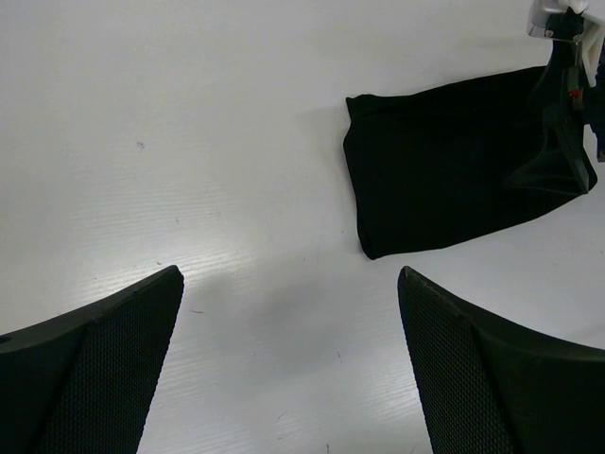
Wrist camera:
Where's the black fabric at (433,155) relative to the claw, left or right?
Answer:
Going by the photo, right.
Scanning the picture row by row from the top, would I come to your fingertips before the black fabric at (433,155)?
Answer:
No.
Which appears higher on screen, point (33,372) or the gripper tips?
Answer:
In the picture, the gripper tips appear higher than point (33,372).
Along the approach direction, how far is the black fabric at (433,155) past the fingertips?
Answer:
24.9 centimetres or so.
